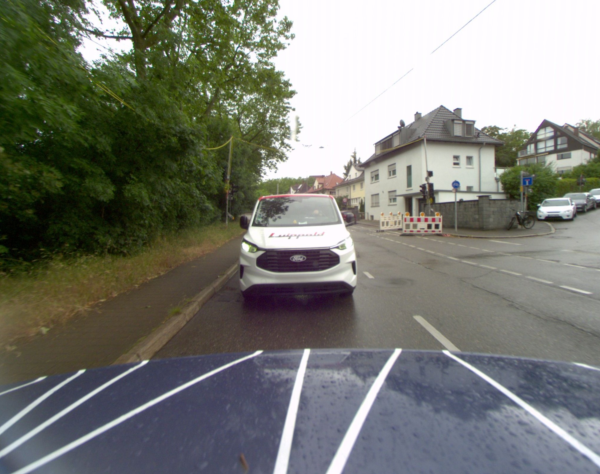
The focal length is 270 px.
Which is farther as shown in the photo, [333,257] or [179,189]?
[179,189]

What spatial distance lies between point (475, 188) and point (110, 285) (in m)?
28.6

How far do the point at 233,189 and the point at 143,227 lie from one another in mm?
8872

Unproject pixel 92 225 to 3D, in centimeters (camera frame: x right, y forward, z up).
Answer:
(-525, 697, 31)

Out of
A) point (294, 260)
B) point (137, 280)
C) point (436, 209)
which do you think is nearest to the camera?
point (294, 260)

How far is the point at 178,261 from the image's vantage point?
302 inches

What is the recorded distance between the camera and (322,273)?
13.1 ft

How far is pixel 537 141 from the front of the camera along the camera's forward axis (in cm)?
5074

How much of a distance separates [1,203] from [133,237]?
140 inches

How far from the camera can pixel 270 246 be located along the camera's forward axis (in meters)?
4.23

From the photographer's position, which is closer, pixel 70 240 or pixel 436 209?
pixel 70 240

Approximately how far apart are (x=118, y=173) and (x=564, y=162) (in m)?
67.8

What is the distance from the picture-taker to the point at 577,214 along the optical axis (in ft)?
61.3

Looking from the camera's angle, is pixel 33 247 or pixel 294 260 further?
pixel 33 247

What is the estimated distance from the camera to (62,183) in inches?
201

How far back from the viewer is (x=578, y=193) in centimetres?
2600

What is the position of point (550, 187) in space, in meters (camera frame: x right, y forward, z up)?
(19.80, 20.46, 3.94)

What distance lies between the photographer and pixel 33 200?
5012 millimetres

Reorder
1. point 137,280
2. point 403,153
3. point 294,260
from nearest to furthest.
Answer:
point 294,260 → point 137,280 → point 403,153

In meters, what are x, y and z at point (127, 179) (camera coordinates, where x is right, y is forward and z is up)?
(-4.28, 6.73, 1.43)

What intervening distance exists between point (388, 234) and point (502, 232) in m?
5.79

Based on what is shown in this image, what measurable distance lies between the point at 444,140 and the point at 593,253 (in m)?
17.7

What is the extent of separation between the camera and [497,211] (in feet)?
47.3
